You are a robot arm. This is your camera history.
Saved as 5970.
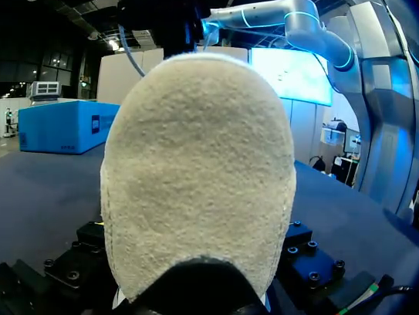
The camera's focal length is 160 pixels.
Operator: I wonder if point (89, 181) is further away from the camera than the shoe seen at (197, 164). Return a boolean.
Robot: True
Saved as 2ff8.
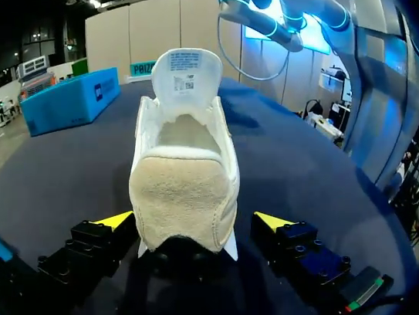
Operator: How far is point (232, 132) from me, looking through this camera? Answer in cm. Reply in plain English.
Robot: From the viewpoint of this photo, point (232, 132) is 34.6 centimeters away.
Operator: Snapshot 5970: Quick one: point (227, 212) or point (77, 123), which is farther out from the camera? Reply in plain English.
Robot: Between point (77, 123) and point (227, 212), the more distant from the lens is point (77, 123).
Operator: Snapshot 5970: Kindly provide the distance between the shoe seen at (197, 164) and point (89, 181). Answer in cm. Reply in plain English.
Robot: Point (89, 181) lies at a distance from the shoe seen at (197, 164) of about 25.0 centimeters.
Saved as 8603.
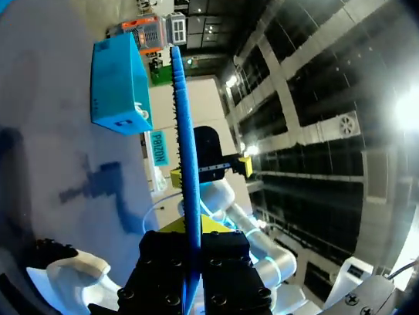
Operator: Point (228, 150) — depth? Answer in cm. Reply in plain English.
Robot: Point (228, 150) lies at roughly 253.0 centimeters from the camera.
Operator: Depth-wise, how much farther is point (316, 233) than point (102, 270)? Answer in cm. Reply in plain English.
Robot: Seen from the camera, point (316, 233) lies further off than point (102, 270) by about 402.8 centimeters.
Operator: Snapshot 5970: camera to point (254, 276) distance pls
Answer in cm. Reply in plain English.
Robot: The photo places point (254, 276) at a depth of 4.4 centimeters.
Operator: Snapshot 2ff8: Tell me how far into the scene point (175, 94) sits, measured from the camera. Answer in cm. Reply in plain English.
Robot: The photo places point (175, 94) at a depth of 17.8 centimeters.
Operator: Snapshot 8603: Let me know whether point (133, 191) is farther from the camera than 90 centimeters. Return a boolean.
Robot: False
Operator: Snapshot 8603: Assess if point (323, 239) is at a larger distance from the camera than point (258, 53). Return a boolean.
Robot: False
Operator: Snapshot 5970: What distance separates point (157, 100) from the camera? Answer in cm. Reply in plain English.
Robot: The camera depth at point (157, 100) is 4.3 centimeters.
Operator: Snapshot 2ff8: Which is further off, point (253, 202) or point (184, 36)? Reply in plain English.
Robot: Of the pair point (253, 202) and point (184, 36), the one farther out is point (184, 36).
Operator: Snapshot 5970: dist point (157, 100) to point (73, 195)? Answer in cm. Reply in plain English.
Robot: A straight line from point (157, 100) to point (73, 195) would be 21.5 centimeters long.
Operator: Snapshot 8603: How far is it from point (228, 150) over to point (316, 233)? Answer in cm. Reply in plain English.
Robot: Measured point to point, point (228, 150) and point (316, 233) are 452.5 centimeters apart.
